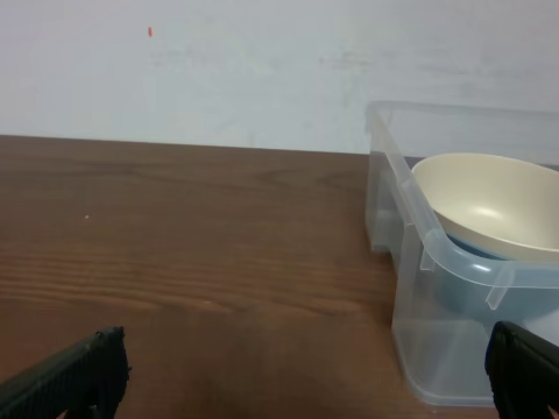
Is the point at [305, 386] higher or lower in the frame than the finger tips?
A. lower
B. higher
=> A
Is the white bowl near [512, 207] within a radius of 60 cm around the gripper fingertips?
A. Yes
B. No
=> A
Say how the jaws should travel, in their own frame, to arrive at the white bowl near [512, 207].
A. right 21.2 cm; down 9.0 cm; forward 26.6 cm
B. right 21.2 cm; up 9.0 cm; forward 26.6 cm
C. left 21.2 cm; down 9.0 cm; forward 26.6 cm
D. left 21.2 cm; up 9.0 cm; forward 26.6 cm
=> A
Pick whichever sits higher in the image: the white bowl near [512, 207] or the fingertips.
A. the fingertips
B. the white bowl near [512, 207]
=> B
